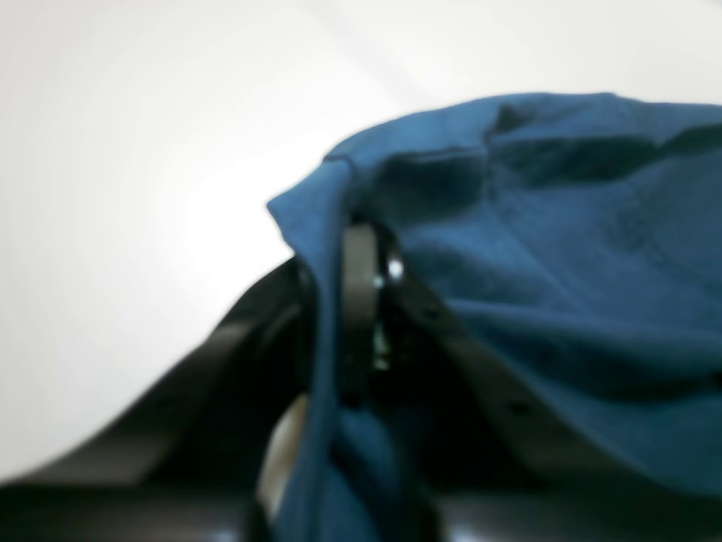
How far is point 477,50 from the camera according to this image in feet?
0.753

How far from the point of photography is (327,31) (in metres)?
0.227

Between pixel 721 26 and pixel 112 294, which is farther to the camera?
pixel 721 26

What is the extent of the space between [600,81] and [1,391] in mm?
307

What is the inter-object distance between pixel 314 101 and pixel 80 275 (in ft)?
0.437

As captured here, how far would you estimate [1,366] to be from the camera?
0.459 feet

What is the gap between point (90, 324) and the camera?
0.149 metres

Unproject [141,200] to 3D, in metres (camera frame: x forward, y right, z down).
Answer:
(0.174, -0.096, -0.031)

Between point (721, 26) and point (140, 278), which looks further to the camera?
point (721, 26)

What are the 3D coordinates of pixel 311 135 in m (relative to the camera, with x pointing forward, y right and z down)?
(0.195, -0.024, -0.065)

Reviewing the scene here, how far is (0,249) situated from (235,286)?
0.326 ft

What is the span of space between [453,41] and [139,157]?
0.584ft

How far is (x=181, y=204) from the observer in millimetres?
174

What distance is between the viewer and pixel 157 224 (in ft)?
0.555

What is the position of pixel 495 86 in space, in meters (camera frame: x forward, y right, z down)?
(0.218, 0.070, -0.097)

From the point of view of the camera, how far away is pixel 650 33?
24.9cm

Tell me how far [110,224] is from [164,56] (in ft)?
0.340

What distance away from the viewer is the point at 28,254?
0.159 metres

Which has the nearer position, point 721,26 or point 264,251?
point 264,251

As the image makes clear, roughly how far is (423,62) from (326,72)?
0.175 ft

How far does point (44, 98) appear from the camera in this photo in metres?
0.194
